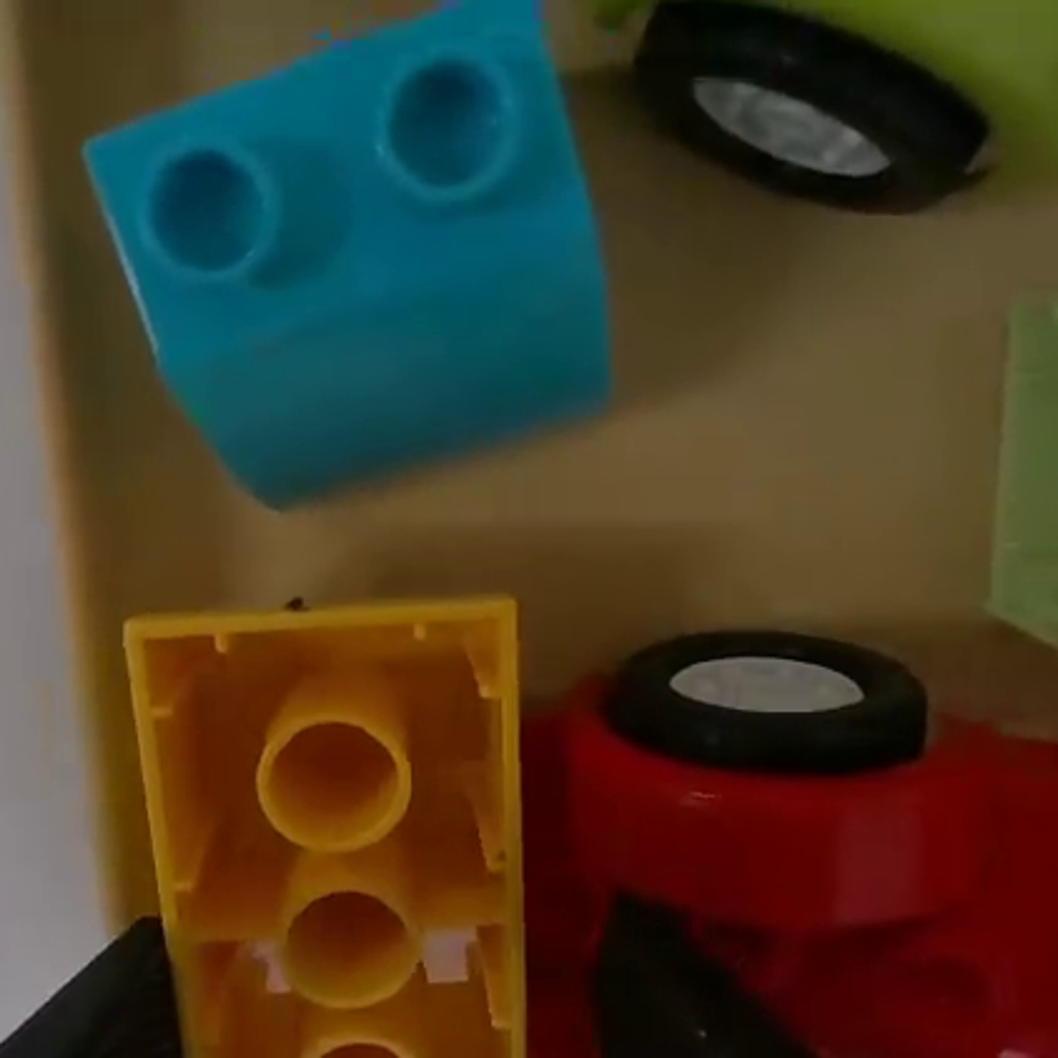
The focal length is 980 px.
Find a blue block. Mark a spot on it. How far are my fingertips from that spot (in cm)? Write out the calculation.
Where the fingertips would meet: pixel (397, 966), depth ≈ 9.5 cm
Blue block: pixel (372, 299), depth ≈ 6.9 cm
Forward = object depth - fingertip depth = 6.9 - 9.5 = -2.6 cm
Right of the fingertips ≈ -0.2 cm
Down from the fingertips ≈ -5.6 cm
Straight-line distance = √(forward² + right² + down²) = √((-2.6)² + (-0.2)² + (-5.6)²) = 6.2 cm
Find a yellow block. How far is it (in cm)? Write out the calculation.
Position in the image: (422, 878)
Edges: (165, 915), (518, 900)
Size in pixels = √((518 - 165)² + (915 - 900)²) = 353 px
True size ≈ 2.9 cm
Distance from the camera = focal length × true size / size in pixels = 980 × 2.9 / 353 = 8.1 cm
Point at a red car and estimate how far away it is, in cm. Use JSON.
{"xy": [823, 868], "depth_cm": 7.5}
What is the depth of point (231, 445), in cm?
7.8
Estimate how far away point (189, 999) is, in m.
0.084
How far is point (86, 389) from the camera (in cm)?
9.7
